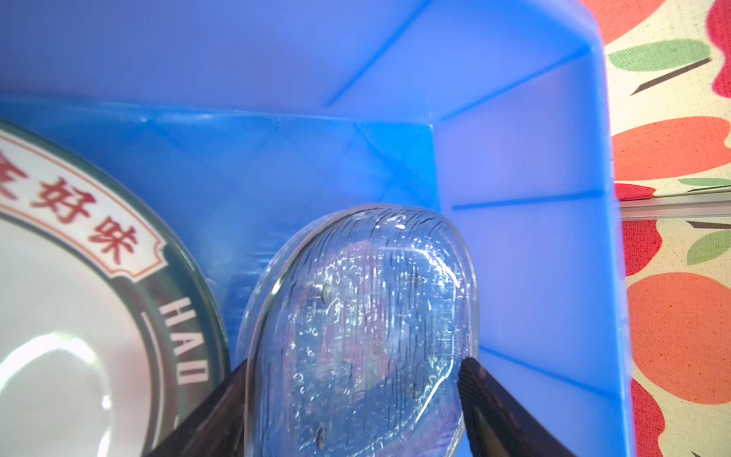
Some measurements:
| camera-to-green-rimmed plate located at [79, 316] distance (millimeters) | 83 |
